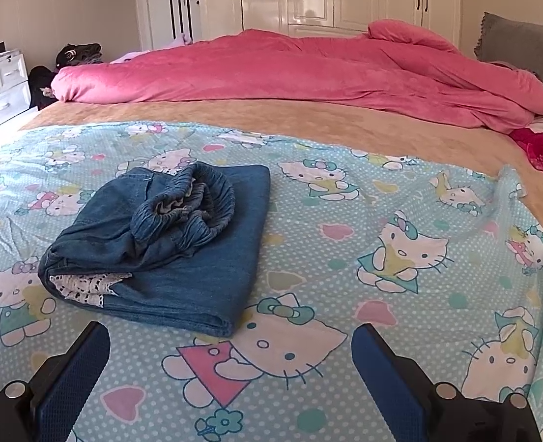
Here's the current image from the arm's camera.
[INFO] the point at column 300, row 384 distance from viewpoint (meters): 0.18
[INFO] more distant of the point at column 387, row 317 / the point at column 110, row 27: point at column 110, row 27
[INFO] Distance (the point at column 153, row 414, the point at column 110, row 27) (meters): 3.47
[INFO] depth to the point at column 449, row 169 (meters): 0.46
